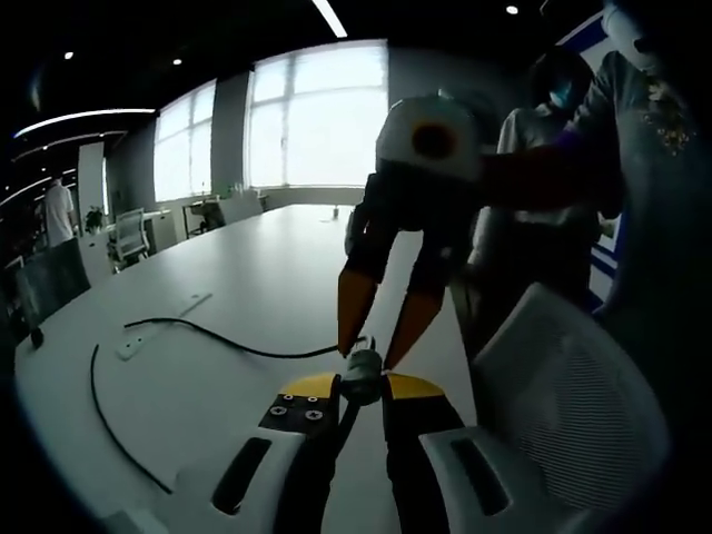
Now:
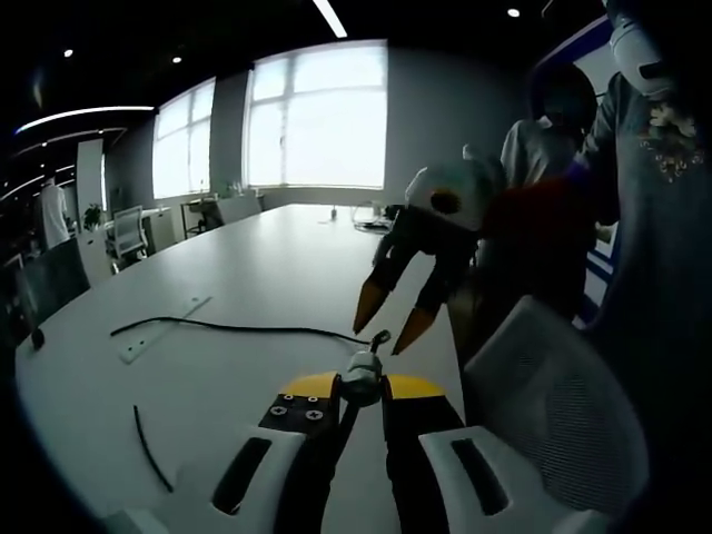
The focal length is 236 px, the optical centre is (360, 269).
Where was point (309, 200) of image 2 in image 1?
[312, 200]
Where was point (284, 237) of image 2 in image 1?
[285, 236]
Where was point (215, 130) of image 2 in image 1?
[216, 132]
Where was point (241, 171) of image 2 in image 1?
[243, 173]
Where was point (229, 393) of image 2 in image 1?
[227, 389]
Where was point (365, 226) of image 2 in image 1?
hidden
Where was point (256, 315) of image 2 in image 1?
[256, 311]
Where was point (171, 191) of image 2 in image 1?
[173, 194]
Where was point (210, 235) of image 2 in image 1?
[211, 235]
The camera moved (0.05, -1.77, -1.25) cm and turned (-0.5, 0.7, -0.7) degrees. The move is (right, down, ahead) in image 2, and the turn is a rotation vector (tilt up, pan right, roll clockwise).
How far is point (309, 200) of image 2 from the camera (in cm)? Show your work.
In image 1: (312, 200)
Lens distortion: small
Without the rotation = (312, 200) rotated by (0.5, -0.7, 0.7) degrees = (310, 197)
Shift in y = 197 - 200 = -3 px, too small to triangulate
Estimated depth ≈ 254.9 cm
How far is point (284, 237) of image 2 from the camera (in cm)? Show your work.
In image 1: (285, 236)
Lens distortion: small
Without the rotation = (285, 236) rotated by (0.5, -0.7, 0.7) degrees = (282, 233)
Shift in y = 233 - 237 = -4 px, too small to triangulate
Estimated depth ≈ 103.6 cm
